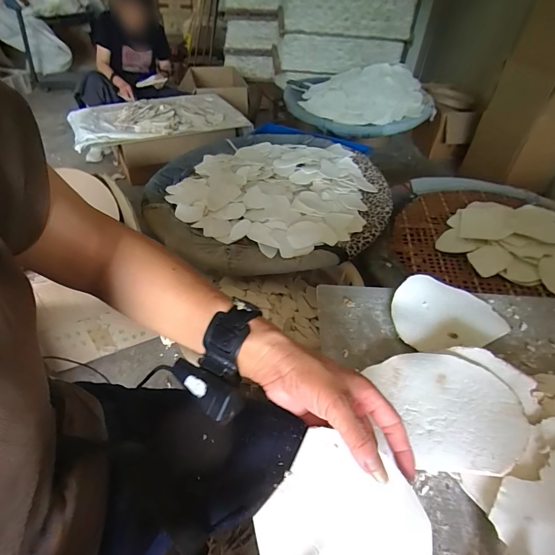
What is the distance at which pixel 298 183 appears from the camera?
51.41 inches

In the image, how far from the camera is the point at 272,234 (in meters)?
1.064

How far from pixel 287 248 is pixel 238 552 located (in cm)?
72.6

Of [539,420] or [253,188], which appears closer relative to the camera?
[539,420]

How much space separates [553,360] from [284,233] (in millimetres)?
723

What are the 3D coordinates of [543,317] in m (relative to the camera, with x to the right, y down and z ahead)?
(0.381, 0.059, 0.526)

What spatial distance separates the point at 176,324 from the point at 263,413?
0.674 ft

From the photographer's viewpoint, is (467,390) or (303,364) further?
(467,390)

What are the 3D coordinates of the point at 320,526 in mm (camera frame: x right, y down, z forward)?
(31, 183, 252)

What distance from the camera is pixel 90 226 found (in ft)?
0.943

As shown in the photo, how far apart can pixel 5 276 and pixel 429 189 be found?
1.457 m

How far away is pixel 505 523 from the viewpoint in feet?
1.021

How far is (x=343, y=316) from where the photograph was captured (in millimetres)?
505

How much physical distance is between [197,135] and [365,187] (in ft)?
3.474

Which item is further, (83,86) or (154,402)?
(83,86)

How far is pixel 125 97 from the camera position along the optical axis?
7.052 feet

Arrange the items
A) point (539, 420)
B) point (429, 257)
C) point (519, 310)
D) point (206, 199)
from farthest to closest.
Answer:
point (206, 199) > point (429, 257) > point (519, 310) > point (539, 420)

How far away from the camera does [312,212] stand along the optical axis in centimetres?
111.6

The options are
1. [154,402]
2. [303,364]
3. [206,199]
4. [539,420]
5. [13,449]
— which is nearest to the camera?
[13,449]

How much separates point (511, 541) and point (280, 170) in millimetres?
1284

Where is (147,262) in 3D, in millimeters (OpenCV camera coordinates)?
(-121, -14, 314)

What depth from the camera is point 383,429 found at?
0.302 meters

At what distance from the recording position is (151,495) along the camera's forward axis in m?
0.346
